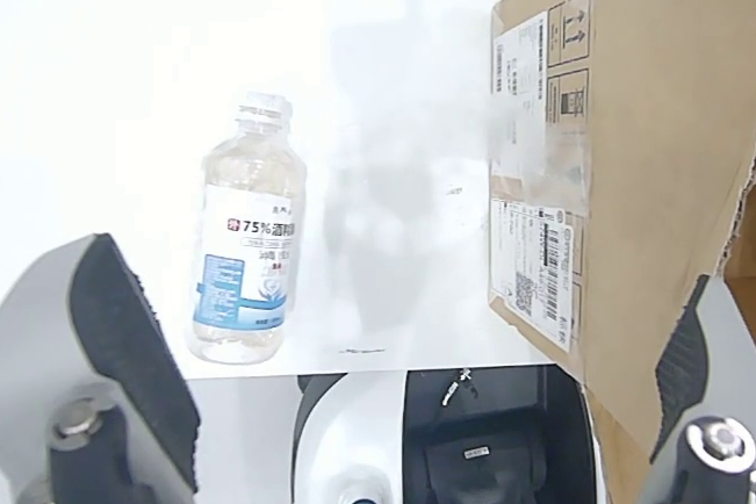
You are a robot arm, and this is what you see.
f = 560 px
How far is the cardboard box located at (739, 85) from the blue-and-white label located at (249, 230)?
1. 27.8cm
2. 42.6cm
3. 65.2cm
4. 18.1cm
1. 27.8cm
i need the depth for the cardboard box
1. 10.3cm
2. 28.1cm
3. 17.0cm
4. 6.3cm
3. 17.0cm
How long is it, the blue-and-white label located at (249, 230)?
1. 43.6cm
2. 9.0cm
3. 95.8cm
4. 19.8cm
2. 9.0cm
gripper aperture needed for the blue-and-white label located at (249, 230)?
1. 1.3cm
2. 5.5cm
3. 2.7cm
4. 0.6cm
2. 5.5cm
